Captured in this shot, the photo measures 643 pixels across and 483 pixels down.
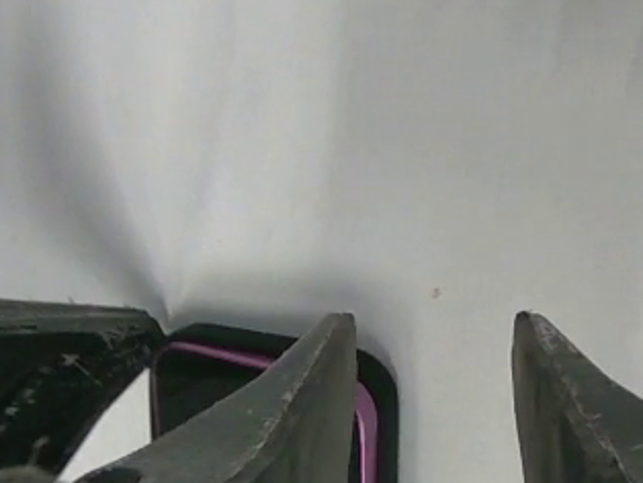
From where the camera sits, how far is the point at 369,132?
0.206 metres

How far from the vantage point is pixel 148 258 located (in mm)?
248

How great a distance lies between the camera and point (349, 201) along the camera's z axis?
21.3cm

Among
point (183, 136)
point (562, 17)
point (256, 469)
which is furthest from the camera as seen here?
point (183, 136)

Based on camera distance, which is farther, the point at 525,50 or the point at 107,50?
the point at 107,50

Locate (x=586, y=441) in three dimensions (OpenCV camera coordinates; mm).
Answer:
(28, 21, 84)

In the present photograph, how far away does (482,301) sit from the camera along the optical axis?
20.2cm

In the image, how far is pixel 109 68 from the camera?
0.785 feet

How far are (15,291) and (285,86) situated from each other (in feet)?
0.404

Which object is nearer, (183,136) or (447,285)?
(447,285)

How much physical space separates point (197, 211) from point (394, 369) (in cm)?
7.2

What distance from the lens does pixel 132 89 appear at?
0.237m

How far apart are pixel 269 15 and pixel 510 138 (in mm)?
71

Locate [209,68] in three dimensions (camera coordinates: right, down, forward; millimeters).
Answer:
(-30, -47, 224)

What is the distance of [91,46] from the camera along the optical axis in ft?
0.789

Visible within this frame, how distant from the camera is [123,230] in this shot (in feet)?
0.822

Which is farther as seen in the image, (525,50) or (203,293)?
(203,293)

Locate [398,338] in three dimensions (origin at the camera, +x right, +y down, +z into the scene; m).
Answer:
(0.020, 0.025, 0.215)

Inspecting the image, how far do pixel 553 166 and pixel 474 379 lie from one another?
60mm

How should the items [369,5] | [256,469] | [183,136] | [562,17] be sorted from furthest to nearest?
1. [183,136]
2. [369,5]
3. [562,17]
4. [256,469]

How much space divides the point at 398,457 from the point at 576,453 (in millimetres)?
147

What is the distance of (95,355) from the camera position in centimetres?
22.7

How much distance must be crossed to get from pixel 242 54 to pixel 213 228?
50 millimetres
